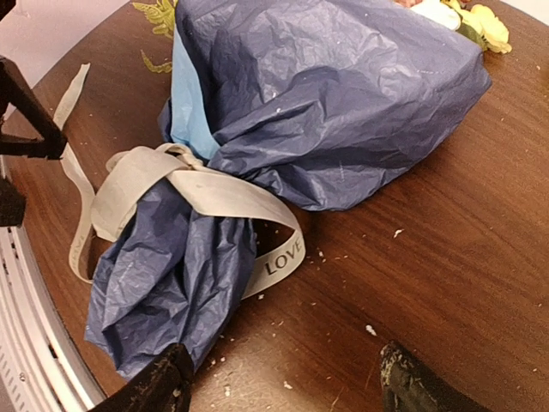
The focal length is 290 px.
The camera is separated from pixel 99,224 by 15.8 cm.
A string stretched from pixel 107,115 to pixel 107,48 would measure 20.7 cm.
Pixel 107,48 has a depth from the camera of 40.3 cm.
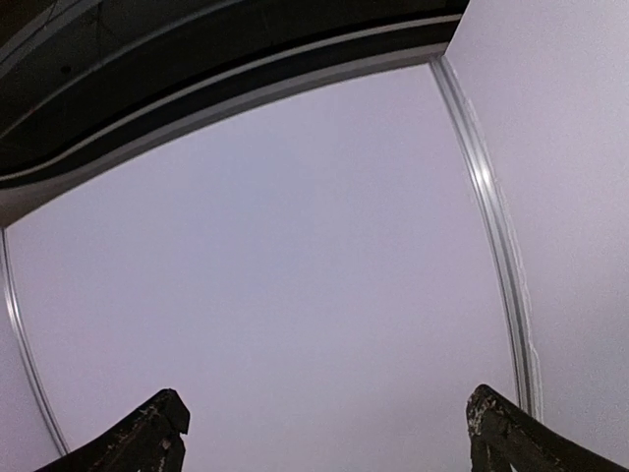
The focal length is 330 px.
The camera is separated from pixel 53,115 by 203.1 cm.
A string stretched from pixel 360,206 to pixel 53,115 would measure 284.2 cm.
Pixel 326,49 has a depth from the camera of 188.0 cm.
